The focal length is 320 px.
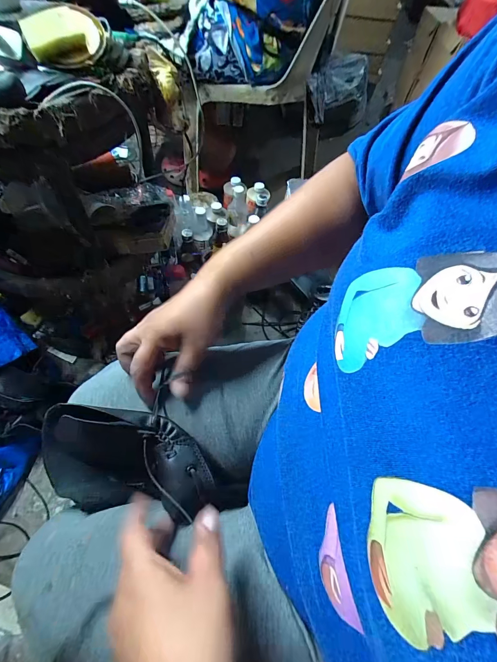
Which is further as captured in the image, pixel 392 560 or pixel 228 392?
pixel 228 392

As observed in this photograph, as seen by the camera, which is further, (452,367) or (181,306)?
(181,306)

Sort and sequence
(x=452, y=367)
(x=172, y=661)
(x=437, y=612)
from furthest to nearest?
(x=172, y=661) > (x=452, y=367) > (x=437, y=612)

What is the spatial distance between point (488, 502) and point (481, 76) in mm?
206

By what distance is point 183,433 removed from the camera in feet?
1.006

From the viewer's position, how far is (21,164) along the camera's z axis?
370mm

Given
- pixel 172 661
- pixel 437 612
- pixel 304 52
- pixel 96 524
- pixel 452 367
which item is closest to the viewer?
pixel 437 612

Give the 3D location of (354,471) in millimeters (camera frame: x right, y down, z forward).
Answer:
(49, 65, 149)

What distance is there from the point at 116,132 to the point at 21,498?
2.308 feet

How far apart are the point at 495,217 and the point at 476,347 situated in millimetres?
62

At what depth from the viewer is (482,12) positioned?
680 mm

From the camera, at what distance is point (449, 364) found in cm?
13.0

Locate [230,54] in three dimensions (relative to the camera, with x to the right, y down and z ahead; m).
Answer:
(-0.042, -0.641, 0.714)

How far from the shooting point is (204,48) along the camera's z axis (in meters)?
0.711

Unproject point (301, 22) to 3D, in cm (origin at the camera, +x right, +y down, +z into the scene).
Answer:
(12.0, -70.6, 70.9)

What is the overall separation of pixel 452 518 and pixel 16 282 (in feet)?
2.191

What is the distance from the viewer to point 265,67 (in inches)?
29.73

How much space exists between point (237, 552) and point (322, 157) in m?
1.530

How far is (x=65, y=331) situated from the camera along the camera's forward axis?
0.746 metres

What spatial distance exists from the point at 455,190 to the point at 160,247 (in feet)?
1.676

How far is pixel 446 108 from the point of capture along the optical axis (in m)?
0.193

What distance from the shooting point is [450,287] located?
140 millimetres

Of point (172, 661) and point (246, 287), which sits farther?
point (246, 287)
